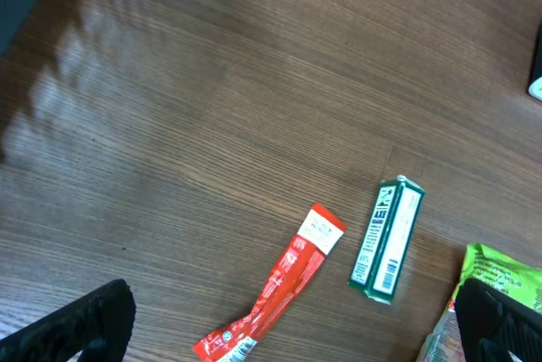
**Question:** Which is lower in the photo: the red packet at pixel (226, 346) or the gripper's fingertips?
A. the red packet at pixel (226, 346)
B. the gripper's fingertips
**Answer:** A

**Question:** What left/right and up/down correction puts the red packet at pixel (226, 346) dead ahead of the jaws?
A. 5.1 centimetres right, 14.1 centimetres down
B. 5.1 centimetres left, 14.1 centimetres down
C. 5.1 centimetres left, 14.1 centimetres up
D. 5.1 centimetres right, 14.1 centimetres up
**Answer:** B

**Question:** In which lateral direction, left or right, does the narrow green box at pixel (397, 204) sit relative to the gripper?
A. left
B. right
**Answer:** B

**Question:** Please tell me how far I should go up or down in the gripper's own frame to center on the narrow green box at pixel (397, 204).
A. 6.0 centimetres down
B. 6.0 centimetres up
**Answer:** A

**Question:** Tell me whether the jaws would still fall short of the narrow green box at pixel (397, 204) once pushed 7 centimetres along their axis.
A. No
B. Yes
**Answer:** B

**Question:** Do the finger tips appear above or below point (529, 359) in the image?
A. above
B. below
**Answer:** A

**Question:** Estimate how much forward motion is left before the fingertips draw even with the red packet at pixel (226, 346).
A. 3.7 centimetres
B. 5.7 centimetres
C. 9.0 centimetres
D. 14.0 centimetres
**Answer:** C

